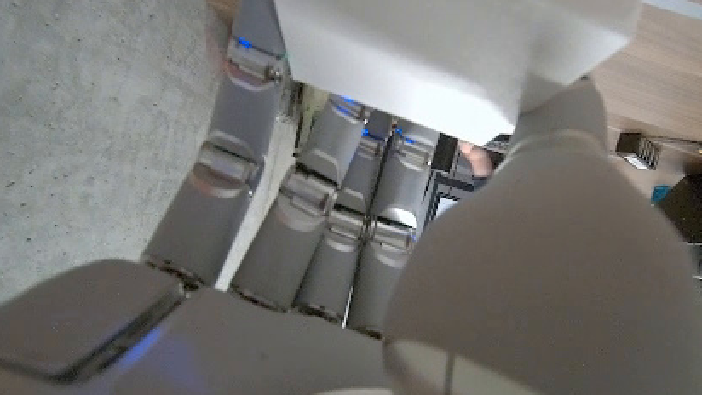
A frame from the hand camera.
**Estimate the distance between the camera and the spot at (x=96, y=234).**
Measured from the camera, the spot at (x=96, y=234) is 0.671 m away.

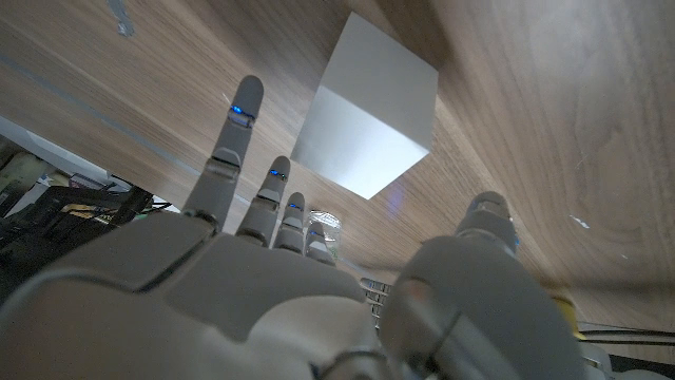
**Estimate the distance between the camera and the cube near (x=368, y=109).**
Measured from the camera, the cube near (x=368, y=109) is 0.115 m away.

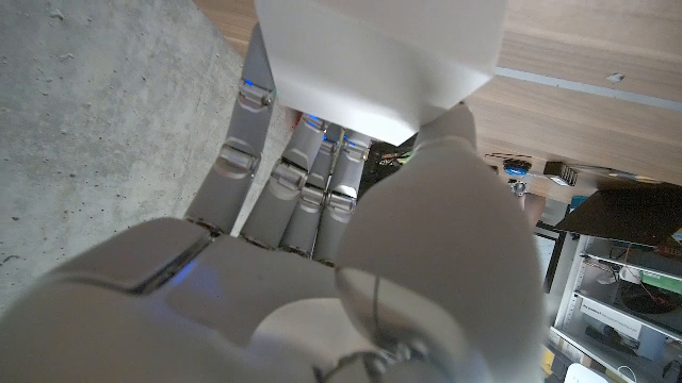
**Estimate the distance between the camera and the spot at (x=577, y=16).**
Measured from the camera, the spot at (x=577, y=16) is 0.242 m away.

